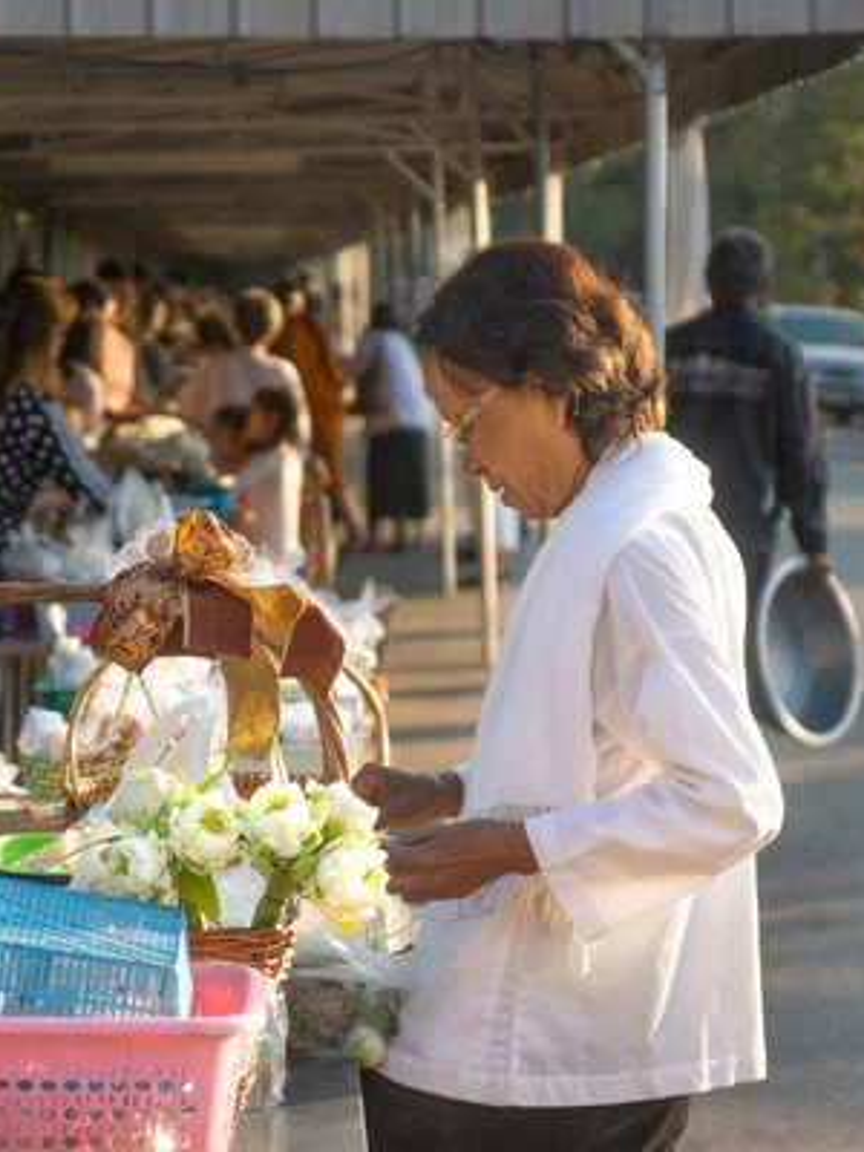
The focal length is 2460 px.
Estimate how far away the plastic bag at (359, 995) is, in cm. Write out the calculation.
Edge pixels: (377, 915), (377, 1067)
True size: about 20.4 cm
Apparent size = 1067 - 915 = 152 px
Distance = focal length * true size / apparent size = 2460 * 20.4 / 152 = 330.2 cm
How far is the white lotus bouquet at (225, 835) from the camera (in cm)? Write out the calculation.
Edge pixels: (74, 853), (387, 878)
True size: about 35.9 cm
Apparent size = sqrt((387 - 74)^2 + (878 - 853)^2) = 314 px
Distance = focal length * true size / apparent size = 2460 * 35.9 / 314 = 281.3 cm
